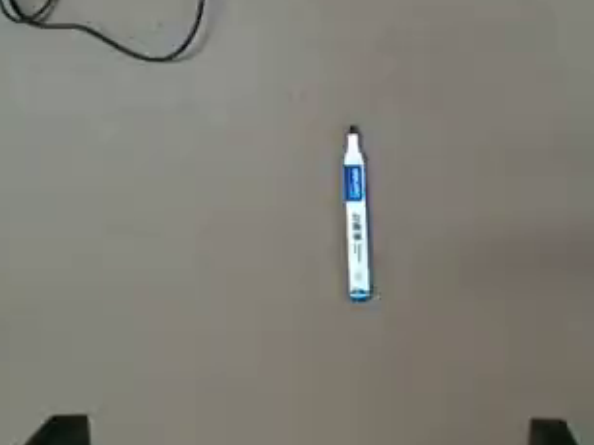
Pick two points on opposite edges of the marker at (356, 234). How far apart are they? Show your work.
True span ≈ 13.4 cm
Edge pixels: (351, 128), (360, 300)
Span in the image = √((360 - 351)² + (300 - 128)²) = 172 px
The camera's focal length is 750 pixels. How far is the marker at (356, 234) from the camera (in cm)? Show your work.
Depth = focal length · true span / span in the image = 750 · 13.4 / 172 = 58.4 cm
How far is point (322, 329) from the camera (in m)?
0.601
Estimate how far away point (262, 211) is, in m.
0.594
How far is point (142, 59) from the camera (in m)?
0.587
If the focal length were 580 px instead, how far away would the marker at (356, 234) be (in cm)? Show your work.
Depth = focal length · true span / span in the image = 580 · 13.4 / 172 = 45.2 cm
